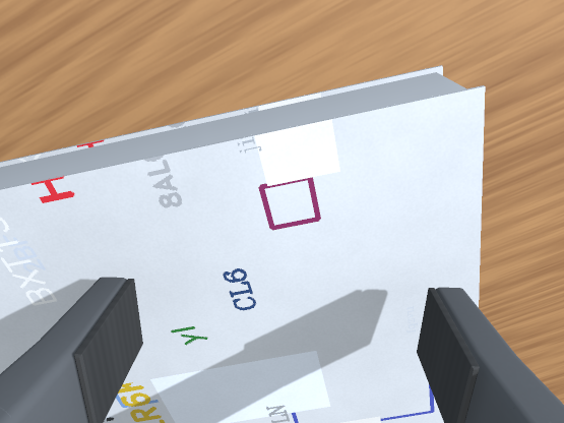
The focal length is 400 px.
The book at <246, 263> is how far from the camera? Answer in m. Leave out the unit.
0.122
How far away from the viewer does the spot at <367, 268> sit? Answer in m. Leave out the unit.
0.124
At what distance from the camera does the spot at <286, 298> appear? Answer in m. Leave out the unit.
0.129
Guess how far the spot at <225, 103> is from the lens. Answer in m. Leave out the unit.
0.127
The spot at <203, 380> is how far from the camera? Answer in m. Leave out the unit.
0.148
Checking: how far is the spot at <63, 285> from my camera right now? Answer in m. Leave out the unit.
0.125
